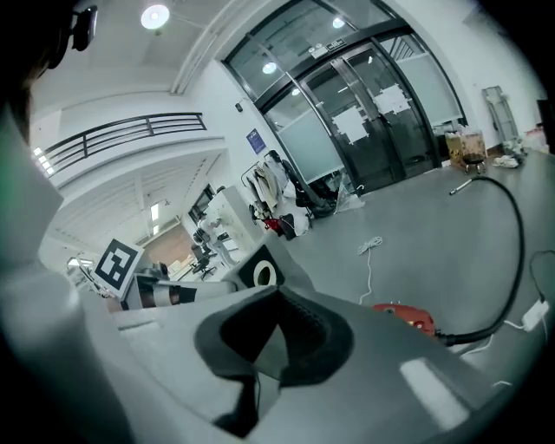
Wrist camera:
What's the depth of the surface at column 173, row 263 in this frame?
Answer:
364.8cm
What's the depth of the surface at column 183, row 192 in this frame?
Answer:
406.1cm
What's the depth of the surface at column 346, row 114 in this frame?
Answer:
174.7cm
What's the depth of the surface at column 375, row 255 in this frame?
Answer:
99.5cm
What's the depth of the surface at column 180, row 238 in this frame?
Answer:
577.7cm
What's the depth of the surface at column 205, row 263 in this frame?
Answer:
379.0cm
